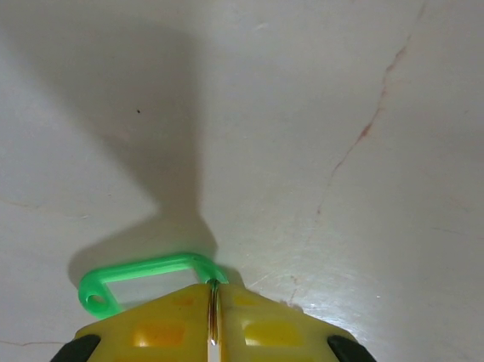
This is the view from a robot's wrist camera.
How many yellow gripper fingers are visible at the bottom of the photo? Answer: Two yellow gripper fingers are visible.
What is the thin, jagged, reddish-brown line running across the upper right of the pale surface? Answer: It appears to be a crack in the surface.
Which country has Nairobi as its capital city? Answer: Nairobi is the capital city of Kenya.
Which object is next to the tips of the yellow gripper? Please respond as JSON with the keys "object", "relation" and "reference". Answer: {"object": "bright green plastic item", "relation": "next to", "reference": "tips of the yellow gripper"}
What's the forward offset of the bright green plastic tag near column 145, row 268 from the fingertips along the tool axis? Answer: 7mm
